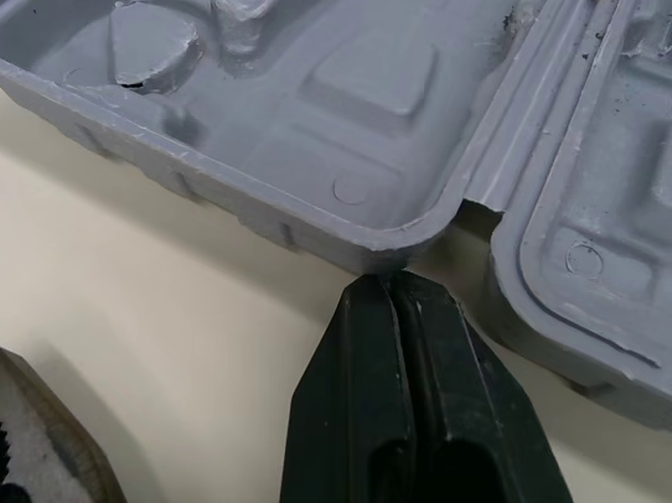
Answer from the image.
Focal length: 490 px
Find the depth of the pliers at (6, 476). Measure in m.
0.077 m

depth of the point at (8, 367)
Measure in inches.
3.4 in

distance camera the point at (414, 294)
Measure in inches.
3.2 in

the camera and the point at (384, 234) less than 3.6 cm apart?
No

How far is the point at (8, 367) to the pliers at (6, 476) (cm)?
1.8 cm

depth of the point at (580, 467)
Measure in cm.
8.5 cm

